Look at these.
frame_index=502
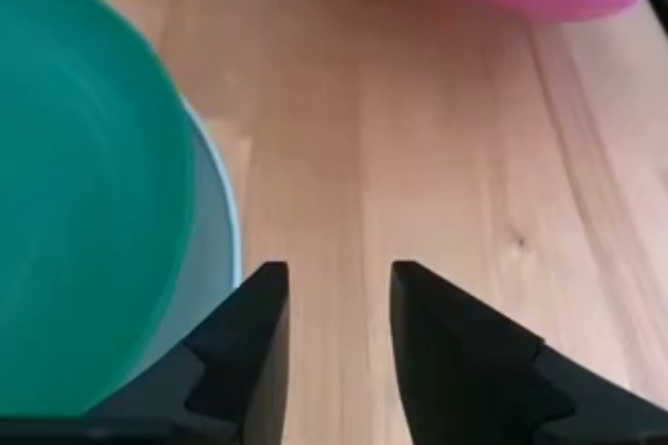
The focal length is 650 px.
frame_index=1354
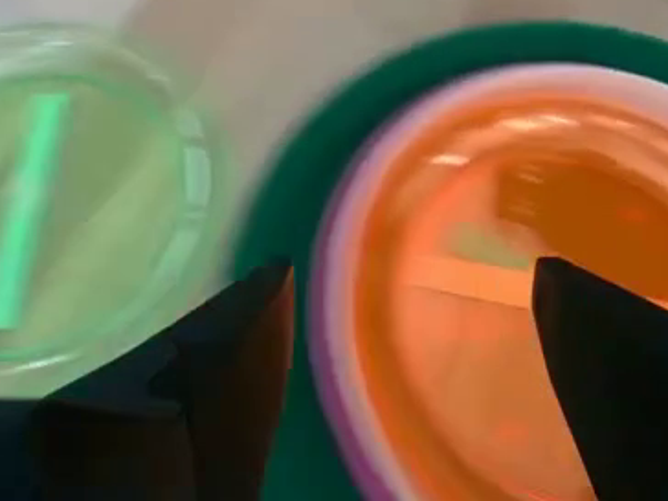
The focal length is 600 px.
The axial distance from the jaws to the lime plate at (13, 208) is 4 in.
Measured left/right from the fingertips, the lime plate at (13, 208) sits 6 in to the left.
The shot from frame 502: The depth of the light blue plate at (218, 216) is 9 in.
